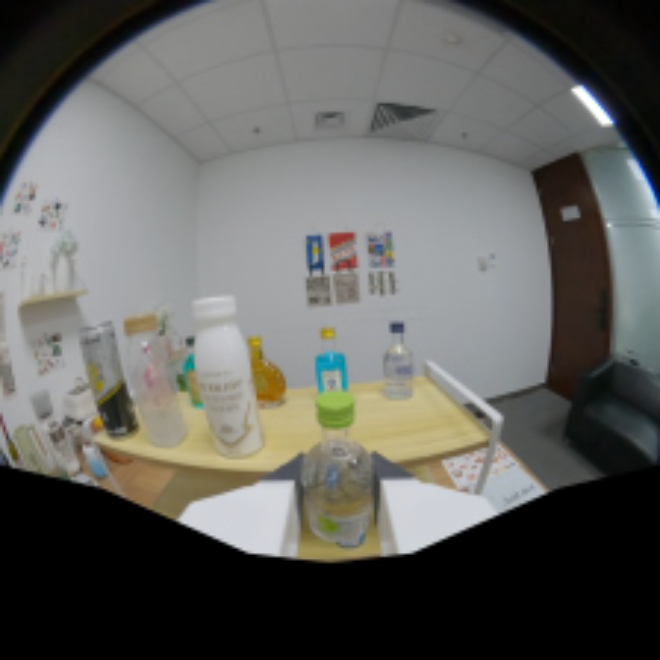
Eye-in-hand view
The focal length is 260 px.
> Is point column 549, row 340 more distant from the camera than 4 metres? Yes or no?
No
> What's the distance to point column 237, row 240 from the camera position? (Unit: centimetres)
191.9 centimetres, roughly.
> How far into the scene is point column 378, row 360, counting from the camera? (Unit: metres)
Roughly 2.093 metres from the viewpoint.
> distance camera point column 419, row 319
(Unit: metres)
Roughly 2.044 metres from the viewpoint.
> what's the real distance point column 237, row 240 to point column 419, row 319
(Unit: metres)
Roughly 1.642 metres.
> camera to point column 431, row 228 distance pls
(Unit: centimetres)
The depth is 192.4 centimetres.
